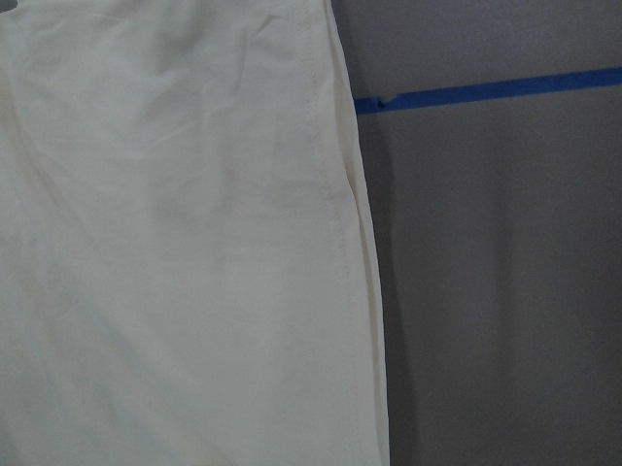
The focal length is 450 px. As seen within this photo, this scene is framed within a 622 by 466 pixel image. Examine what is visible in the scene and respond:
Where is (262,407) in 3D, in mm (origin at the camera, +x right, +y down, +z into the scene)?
(-32, 115, 293)

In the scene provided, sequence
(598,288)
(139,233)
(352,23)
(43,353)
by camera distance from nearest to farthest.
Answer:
(598,288), (352,23), (139,233), (43,353)

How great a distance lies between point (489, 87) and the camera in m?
0.27

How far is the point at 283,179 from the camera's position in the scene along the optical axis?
288 millimetres

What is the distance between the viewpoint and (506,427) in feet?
0.87

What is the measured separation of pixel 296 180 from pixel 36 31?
0.23 meters

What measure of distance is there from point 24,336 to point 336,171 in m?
0.26

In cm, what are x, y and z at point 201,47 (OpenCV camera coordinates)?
(-7.6, -12.7, 30.8)

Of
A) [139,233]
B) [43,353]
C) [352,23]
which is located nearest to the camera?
[352,23]

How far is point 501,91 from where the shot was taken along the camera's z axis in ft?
0.87

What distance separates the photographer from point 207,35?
0.31 metres

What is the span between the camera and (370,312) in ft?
0.90

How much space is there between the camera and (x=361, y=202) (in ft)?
0.91

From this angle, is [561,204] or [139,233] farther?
[139,233]

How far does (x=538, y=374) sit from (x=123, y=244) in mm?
278

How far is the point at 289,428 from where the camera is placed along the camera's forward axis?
28.9 centimetres

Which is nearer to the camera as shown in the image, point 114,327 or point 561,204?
point 561,204

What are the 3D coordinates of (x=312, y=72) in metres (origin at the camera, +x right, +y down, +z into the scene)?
(0.000, -0.102, 0.288)

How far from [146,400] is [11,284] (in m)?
0.13

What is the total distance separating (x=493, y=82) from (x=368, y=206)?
104 millimetres

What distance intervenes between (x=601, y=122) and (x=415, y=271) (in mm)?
134

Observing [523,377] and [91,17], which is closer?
[523,377]

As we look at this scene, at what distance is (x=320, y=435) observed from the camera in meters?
0.28
